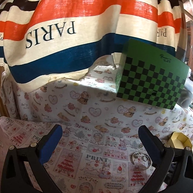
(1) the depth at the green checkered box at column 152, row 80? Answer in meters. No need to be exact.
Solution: Approximately 0.17 m.
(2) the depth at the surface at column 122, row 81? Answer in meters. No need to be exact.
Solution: Approximately 0.19 m.
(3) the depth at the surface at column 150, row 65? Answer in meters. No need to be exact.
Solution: Approximately 0.16 m.
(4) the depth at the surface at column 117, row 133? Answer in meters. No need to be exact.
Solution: Approximately 0.28 m.
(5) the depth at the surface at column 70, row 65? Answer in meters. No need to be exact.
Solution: Approximately 0.21 m.
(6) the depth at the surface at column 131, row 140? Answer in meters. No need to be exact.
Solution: Approximately 0.26 m.
